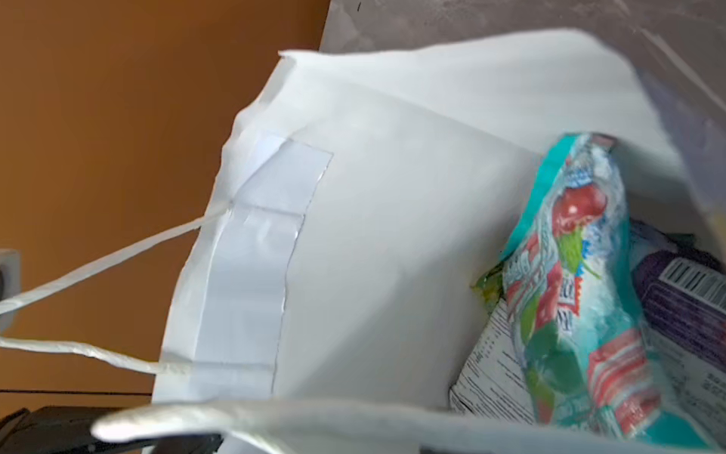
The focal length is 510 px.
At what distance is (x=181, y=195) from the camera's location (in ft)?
2.008

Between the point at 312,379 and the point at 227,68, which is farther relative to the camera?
the point at 227,68

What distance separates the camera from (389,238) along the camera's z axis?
26.5 cm

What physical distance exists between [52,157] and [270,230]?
16.51 inches

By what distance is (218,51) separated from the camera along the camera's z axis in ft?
1.990

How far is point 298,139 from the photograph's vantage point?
0.689 ft

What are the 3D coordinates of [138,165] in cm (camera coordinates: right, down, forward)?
(-26.6, -6.9, 57.4)

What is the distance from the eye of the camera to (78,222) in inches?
21.46

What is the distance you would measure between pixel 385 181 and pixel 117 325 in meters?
0.480

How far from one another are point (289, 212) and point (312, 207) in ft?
0.036

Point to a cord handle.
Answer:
(309, 424)

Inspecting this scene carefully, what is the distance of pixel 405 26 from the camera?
542 mm

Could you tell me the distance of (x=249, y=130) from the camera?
20.0 cm

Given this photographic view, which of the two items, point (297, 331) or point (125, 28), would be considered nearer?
point (297, 331)

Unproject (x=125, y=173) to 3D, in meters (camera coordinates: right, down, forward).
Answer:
(-0.278, -0.059, 0.565)

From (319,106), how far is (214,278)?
83 mm

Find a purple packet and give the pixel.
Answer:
(688, 310)

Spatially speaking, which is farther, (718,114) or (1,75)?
(1,75)

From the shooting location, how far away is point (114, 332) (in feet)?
1.943
